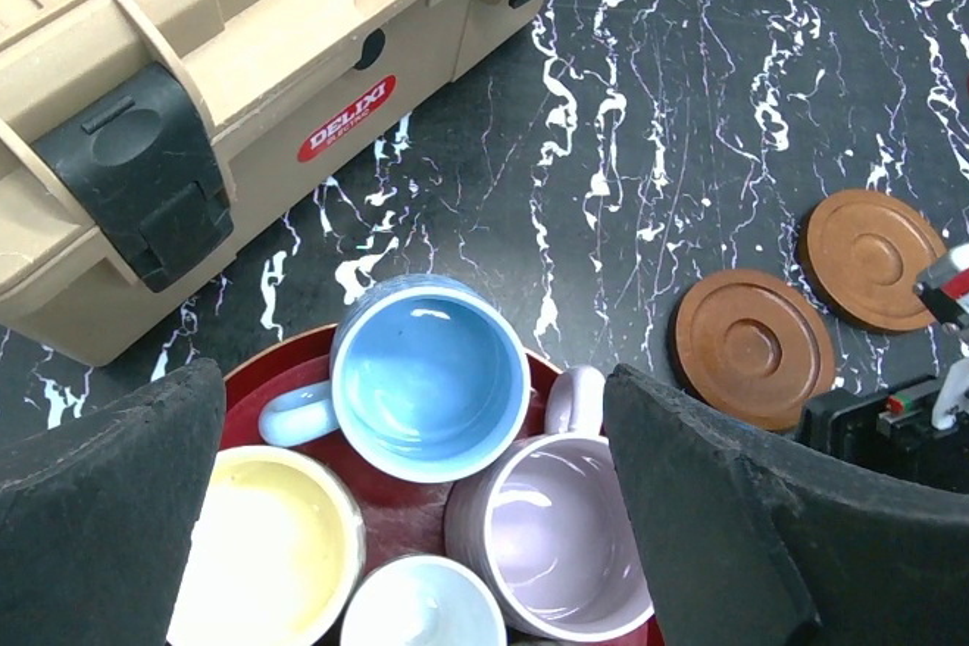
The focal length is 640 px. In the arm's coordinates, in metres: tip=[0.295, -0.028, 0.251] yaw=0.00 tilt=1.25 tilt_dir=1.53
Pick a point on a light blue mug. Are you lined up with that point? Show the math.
Light blue mug: at (422, 396)
Spot straight below the gripper: (377, 458)
Offset right in the image ≈ 0.028 m
Offset up in the image ≈ 0.041 m
Image right, in the arm's axes = (cos(yaw), sin(yaw)) = (cos(0.00), sin(0.00)) = (1.000, 0.000)
Image up, in the arm's axes = (-sin(yaw), cos(yaw)) = (0.000, 1.000)
Move = offset right · image right + offset up · image up = 0.028 · (1.000, 0.000) + 0.041 · (0.000, 1.000) = (0.028, 0.041) m
Goal = tip + move = (0.295, -0.028) + (0.028, 0.041) = (0.323, 0.013) m
Length of the move = √(0.028² + 0.041²) = 0.050 m
Lined up (within 0.02 m)? 0.050 ≥ 0.02, so no
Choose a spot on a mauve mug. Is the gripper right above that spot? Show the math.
Mauve mug: at (535, 521)
Spot straight below the gripper: (377, 458)
Offset right in the image ≈ 0.091 m
Offset up in the image ≈ -0.025 m
Image right, in the arm's axes = (cos(yaw), sin(yaw)) = (cos(0.00), sin(0.00)) = (1.000, 0.000)
Image up, in the arm's axes = (-sin(yaw), cos(yaw)) = (0.000, 1.000)
Move = offset right · image right + offset up · image up = 0.091 · (1.000, 0.000) + (-0.025) · (0.000, 1.000) = (0.091, -0.025) m
Goal = tip + move = (0.295, -0.028) + (0.091, -0.025) = (0.386, -0.053) m
Length of the move = √(0.091² + (-0.025)²) = 0.094 m
Lined up (within 0.02 m)? 0.094 ≥ 0.02, so no
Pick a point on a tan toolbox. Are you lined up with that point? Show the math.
Tan toolbox: at (93, 97)
Spot straight below the gripper: (377, 458)
Offset right in the image ≈ -0.101 m
Offset up in the image ≈ 0.098 m
Image right, in the arm's axes = (cos(yaw), sin(yaw)) = (cos(0.00), sin(0.00)) = (1.000, 0.000)
Image up, in the arm's axes = (-sin(yaw), cos(yaw)) = (0.000, 1.000)
Move = offset right · image right + offset up · image up = -0.101 · (1.000, 0.000) + 0.098 · (0.000, 1.000) = (-0.101, 0.098) m
Goal = tip + move = (0.295, -0.028) + (-0.101, 0.098) = (0.194, 0.070) m
Length of the move = √((-0.101)² + 0.098²) = 0.141 m
Lined up (within 0.02 m)? 0.141 ≥ 0.02, so no
